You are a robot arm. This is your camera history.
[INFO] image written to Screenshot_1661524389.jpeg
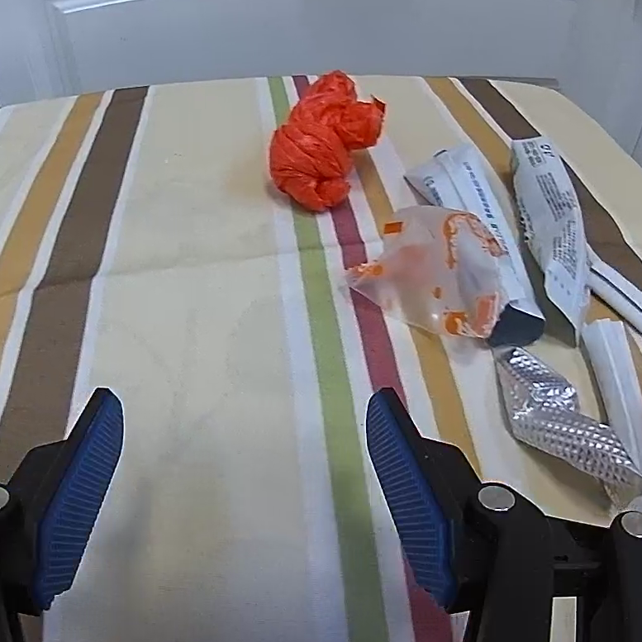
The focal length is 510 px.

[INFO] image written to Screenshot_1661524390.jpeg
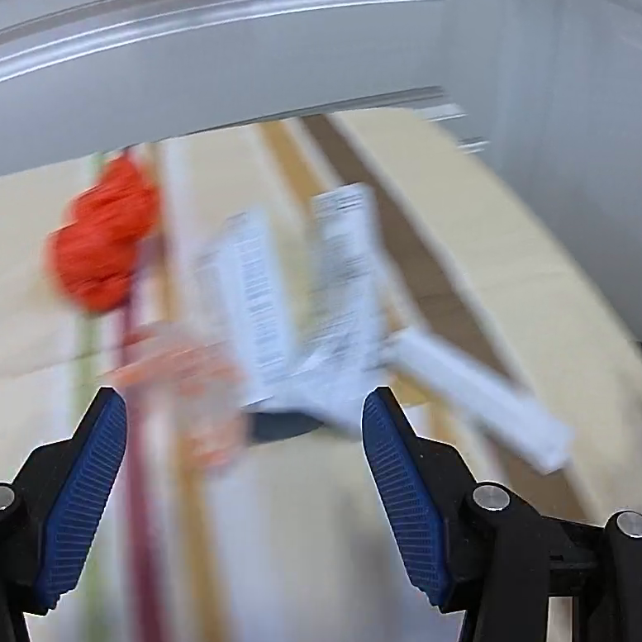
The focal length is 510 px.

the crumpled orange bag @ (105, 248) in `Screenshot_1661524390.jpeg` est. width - 1.7 inches
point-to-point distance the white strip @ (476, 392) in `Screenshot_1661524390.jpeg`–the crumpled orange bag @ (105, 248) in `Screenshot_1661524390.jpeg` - 7.2 inches
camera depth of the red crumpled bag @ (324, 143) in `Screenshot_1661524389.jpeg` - 9.7 inches
